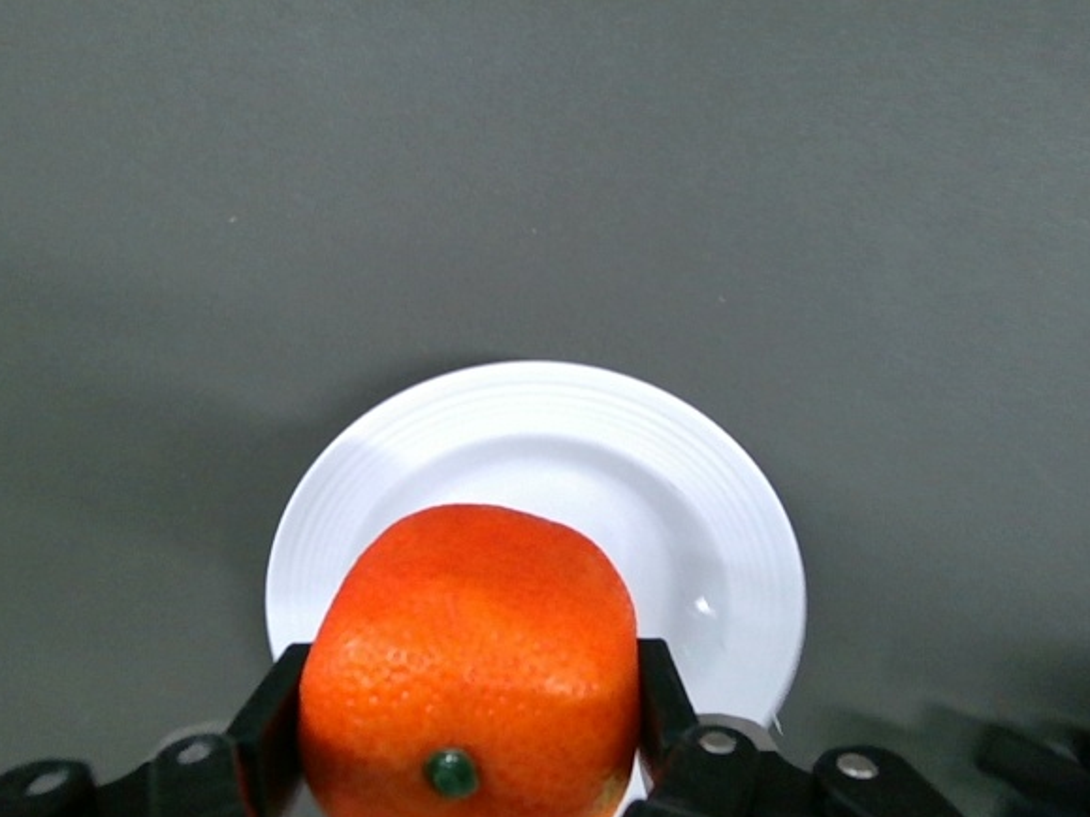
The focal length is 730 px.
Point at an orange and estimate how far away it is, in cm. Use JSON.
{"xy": [467, 720], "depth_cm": 12.2}
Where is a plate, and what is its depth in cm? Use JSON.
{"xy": [592, 448], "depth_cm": 28.7}
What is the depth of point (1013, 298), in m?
0.29
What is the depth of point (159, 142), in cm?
28.0
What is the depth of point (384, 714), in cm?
12.2
